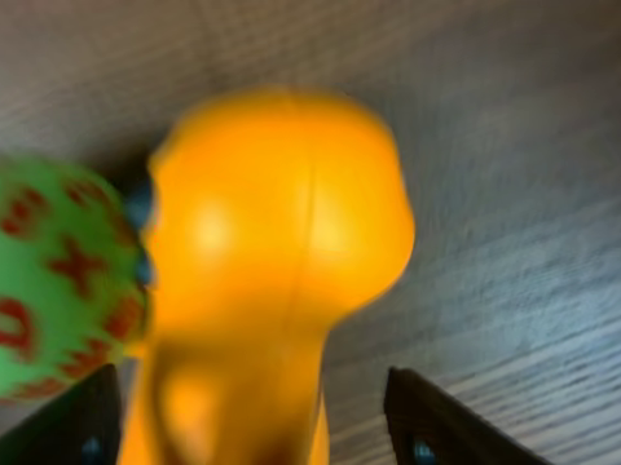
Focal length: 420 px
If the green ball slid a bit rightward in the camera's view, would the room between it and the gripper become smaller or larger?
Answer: smaller
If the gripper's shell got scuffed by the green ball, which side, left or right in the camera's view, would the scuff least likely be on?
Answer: right
